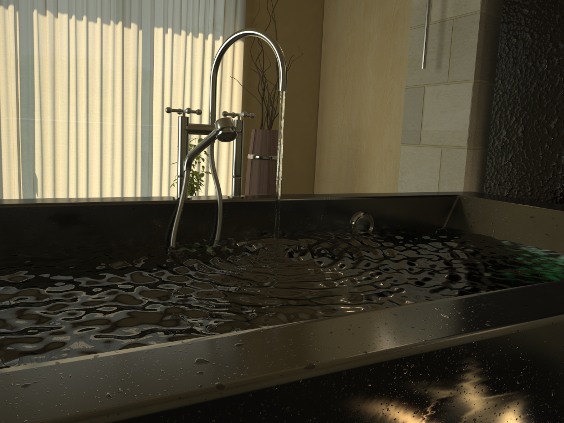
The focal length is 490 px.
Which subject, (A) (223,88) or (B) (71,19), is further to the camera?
(A) (223,88)

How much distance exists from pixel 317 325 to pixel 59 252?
889 mm

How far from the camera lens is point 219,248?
4.16ft

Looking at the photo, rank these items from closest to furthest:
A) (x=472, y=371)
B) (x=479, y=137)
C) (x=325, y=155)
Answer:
1. (x=472, y=371)
2. (x=479, y=137)
3. (x=325, y=155)

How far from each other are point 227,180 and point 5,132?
1.49 m

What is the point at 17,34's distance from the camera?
293 cm

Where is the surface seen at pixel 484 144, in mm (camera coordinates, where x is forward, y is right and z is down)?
(2362, 975, -325)

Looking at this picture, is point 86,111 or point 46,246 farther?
point 86,111

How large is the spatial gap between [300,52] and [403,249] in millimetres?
2873

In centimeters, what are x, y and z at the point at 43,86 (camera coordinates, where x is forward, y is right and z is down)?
(304, -148, -77)

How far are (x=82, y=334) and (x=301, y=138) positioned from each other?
3419 mm

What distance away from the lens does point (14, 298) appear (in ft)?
2.80

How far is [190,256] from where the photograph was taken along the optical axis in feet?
3.87

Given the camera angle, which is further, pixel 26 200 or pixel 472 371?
pixel 26 200

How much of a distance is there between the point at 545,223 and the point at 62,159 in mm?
2805

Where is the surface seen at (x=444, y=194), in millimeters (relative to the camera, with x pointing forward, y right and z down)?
(1807, 597, -62)

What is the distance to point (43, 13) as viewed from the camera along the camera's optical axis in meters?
2.97

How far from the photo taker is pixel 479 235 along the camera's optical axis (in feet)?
5.35

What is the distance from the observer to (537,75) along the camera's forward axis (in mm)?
2008

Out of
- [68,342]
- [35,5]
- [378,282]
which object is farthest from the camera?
[35,5]

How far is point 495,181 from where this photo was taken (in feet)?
7.23

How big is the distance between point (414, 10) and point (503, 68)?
0.68m

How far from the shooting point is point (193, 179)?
294cm
